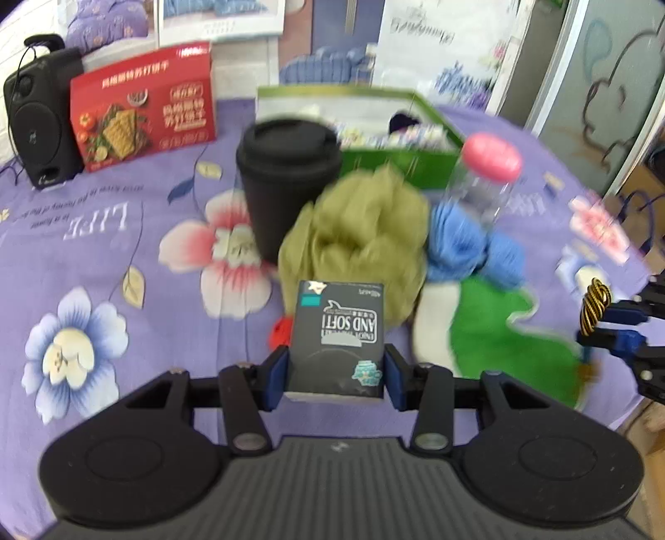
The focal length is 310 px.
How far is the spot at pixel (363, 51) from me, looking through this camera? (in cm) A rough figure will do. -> It's about 45 cm away.
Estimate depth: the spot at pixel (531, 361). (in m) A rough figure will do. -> It's roughly 0.24 m from the lens.
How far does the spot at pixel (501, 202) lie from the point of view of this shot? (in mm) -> About 294 mm.
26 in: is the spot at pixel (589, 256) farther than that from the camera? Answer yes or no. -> No
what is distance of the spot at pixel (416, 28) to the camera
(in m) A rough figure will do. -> Approximately 0.43 m.
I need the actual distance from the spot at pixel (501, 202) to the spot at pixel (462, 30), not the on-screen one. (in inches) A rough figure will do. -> Close to 17 in.
